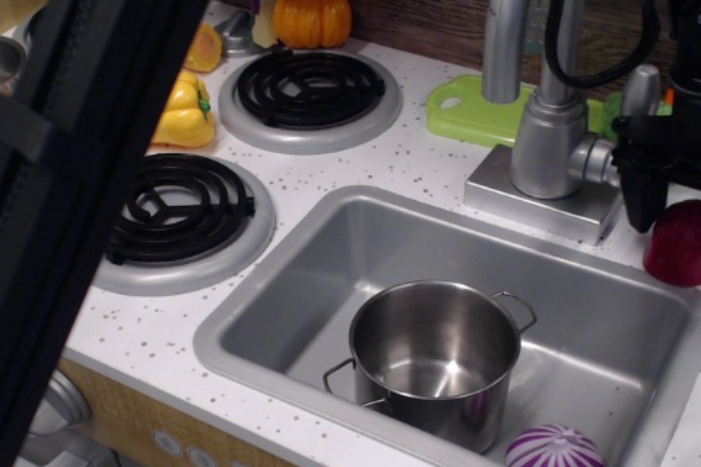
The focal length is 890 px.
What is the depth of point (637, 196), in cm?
50.7
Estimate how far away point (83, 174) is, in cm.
17.0
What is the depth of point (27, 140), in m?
0.168
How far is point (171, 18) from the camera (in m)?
0.168
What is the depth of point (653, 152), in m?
0.501
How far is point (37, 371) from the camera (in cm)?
18.4
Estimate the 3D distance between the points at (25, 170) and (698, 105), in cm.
36.7
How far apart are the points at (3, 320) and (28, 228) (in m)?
0.019
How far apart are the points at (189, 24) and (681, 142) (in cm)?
35.5
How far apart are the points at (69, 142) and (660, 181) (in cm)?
42.0
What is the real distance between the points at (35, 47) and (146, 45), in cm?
2.2
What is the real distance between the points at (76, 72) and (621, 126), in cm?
38.6
